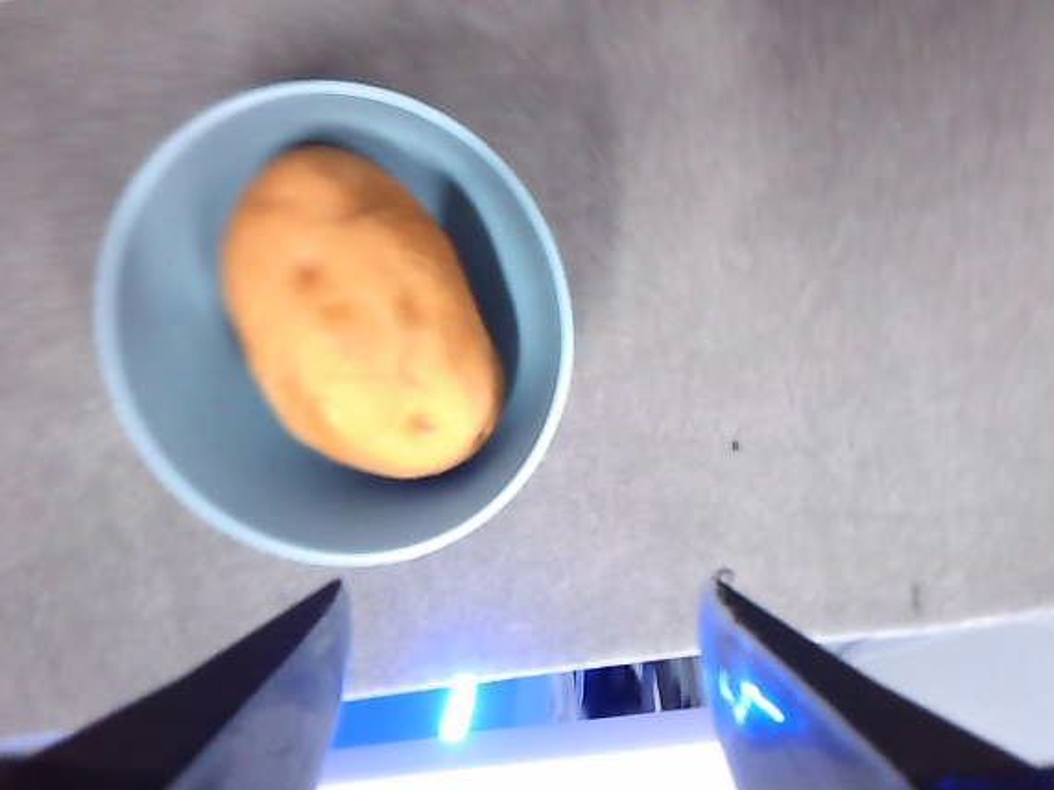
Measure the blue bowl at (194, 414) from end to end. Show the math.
Actual size ~ 12.0 cm
Edge pixels: (334, 82), (334, 563)
Size in the image = 563 - 82 = 481 px
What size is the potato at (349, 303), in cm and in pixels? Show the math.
Actual size ~ 9.1 cm
Edge pixels: (287, 151), (421, 476)
Size in the image = sqrt((421 - 287)**2 + (476 - 151)**2) = 352 px
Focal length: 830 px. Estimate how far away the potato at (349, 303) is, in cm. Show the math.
Distance = focal length * actual size / size in the image = 830 * 9.1 / 352 = 21.5 cm
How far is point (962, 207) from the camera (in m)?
0.245
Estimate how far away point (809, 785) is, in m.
0.087
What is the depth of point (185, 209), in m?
0.218
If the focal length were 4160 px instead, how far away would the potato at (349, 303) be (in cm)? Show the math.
Distance = focal length * actual size / size in the image = 4160 * 9.1 / 352 = 107.5 cm
